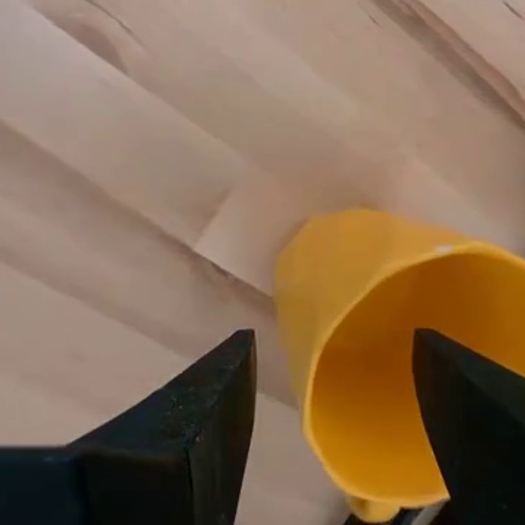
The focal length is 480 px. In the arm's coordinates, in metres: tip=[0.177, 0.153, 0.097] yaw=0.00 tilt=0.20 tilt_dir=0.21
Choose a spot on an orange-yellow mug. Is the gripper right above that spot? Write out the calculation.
Orange-yellow mug: pixel (404, 292)
Going straight down, the gripper lands at: (314, 294)
Offset right in the picture: about 0.051 m
Offset up in the picture: about -0.023 m
Picture right, in the arm's axes = (cos(yaw), sin(yaw)) = (cos(0.00), sin(0.00)) = (1.000, 0.000)
Picture up, in the arm's axes = (-sin(yaw), cos(yaw)) = (0.000, 1.000)
Move = offset right * picture right + offset up * picture up = 0.051 * (1.000, 0.000) + (-0.023) * (0.000, 1.000) = (0.051, -0.023) m
Goal = tip + move = (0.177, 0.153) + (0.051, -0.023) = (0.228, 0.130) m
Distance to move = sqrt(0.051^2 + (-0.023)^2) = 0.056 m
Lined up (within 0.02 m)? 0.056 >= 0.02, so no
